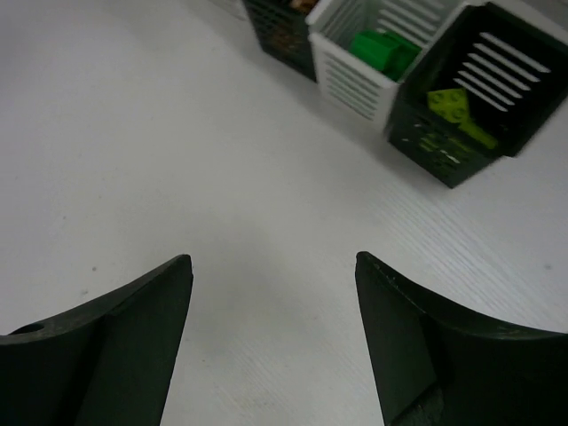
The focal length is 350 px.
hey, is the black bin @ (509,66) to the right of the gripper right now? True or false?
True
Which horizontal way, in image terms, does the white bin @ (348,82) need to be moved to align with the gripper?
left
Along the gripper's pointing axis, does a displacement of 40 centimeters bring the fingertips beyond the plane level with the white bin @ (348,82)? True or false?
True
